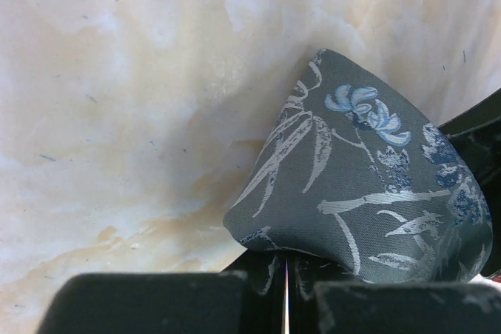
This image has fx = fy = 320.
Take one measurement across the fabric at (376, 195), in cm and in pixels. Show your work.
Actual size: about 8.6 cm
Opposite edges: (268, 137), (488, 255)
Apparent size = sqrt((488 - 268)^2 + (255 - 137)^2) = 250 px
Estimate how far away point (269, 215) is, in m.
0.095
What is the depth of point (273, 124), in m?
0.133
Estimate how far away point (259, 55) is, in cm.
11.9
